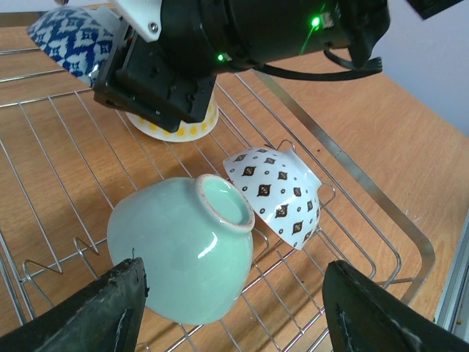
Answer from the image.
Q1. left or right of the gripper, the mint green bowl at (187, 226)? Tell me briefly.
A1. I'm going with left.

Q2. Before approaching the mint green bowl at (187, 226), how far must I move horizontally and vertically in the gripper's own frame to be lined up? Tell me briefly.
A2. Move the gripper 30 mm left and 38 mm down.

